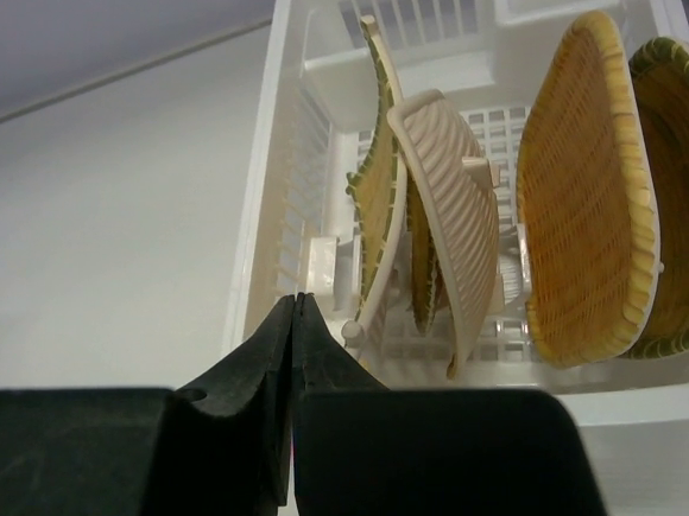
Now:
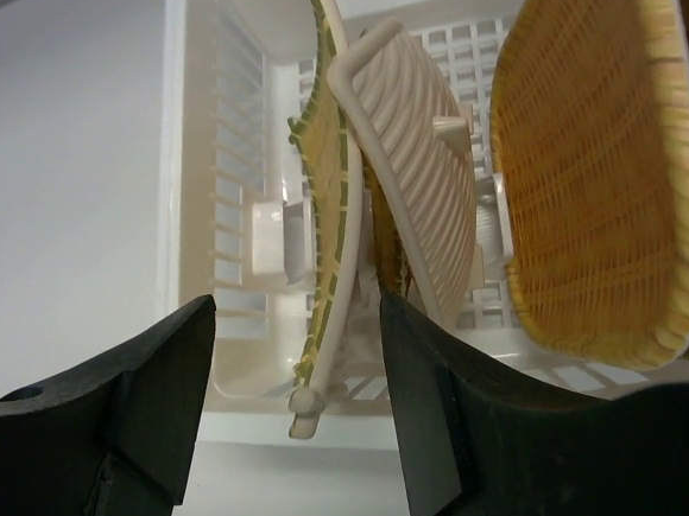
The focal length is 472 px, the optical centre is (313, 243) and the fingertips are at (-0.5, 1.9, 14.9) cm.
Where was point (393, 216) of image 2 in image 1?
[428, 218]
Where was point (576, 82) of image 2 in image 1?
[580, 145]
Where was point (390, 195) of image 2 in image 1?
[426, 201]
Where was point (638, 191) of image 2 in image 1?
[619, 218]
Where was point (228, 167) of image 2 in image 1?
[296, 203]
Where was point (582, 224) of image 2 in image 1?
[585, 257]
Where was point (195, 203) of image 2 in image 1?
[269, 224]
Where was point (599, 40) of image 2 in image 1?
[594, 112]
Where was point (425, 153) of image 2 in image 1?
[455, 179]
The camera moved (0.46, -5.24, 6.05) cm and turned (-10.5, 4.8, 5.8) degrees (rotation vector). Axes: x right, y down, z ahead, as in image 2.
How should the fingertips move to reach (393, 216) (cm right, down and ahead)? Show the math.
Same point in image 1: (428, 218)
Lens distortion: small
With the camera's turn undone = (428, 218) rotated by (10.5, -4.8, -5.8) degrees = (382, 121)
Parallax in y = 121 − 216 = -95 px
Pixels from centre = 121 − 243 = -122 px
Depth = (focal length × move down − pixels from centre × move ahead) / parallax = (472 × (-5.24) − (-122) × 6.05) / (-95) = (-2473.28 − (-738.1)) / (-95) = -1735.18 / (-95) = 18.3 cm
Right of the camera = (x − centre x) × depth / focal length = (393 − 313) × 18.3 / 472 = 3.1 cm
Down from the camera = (y − centre y) × depth / focal length = (216 − 243) × 18.3 / 472 = -1.0 cm
Offset = (right, down, depth) − fingertips = (3.1, -1.0, 18.3) − (-0.5, 1.9, 14.9) = (3.6, -2.9, 3.4) cm
Between the fingers? no
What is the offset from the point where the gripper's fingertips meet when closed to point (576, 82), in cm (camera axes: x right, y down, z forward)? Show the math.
Same point in image 1: (580, 145)
Lens distortion: small
With the camera's turn undone = (580, 145) rotated by (10.5, -4.8, -5.8) degrees = (529, 31)
Parallax in y = 31 − 82 = -51 px
Pixels from centre = 31 − 243 = -212 px
Depth = (focal length × move down − pixels from centre × move ahead) / parallax = (472 × (-5.24) − (-212) × 6.05) / (-51) = (-2473.28 − (-1282.6)) / (-51) = -1190.68 / (-51) = 23.3 cm
Right of the camera ≈ 13.2 cm
Down from the camera ≈ -8.1 cm
Offset = (right, down, depth) − fingertips = (13.2, -8.1, 23.3) − (-0.5, 1.9, 14.9) = (13.7, -10.0, 8.4) cm
Between the fingers? no
